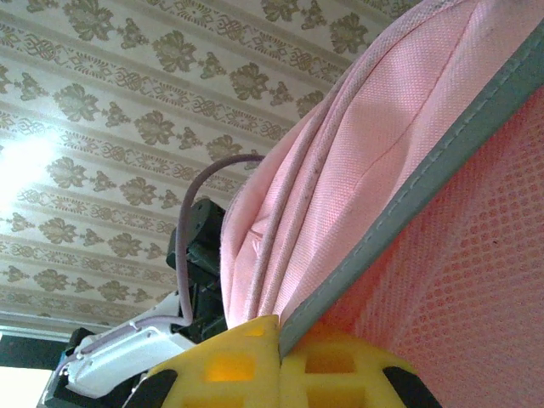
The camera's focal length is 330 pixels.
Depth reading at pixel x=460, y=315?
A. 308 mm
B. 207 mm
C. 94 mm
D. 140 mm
C. 94 mm
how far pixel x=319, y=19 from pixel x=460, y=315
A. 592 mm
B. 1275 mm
A. 592 mm
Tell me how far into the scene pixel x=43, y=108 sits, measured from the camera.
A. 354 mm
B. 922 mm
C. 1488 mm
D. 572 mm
D. 572 mm
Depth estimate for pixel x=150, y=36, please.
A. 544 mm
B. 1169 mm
A. 544 mm
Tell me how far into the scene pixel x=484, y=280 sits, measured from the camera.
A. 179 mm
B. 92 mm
B. 92 mm
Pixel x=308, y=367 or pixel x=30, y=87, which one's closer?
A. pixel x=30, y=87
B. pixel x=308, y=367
B. pixel x=308, y=367
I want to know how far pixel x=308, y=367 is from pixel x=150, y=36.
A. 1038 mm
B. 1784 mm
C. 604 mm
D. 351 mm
C. 604 mm
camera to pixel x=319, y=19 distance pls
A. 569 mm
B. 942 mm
A. 569 mm
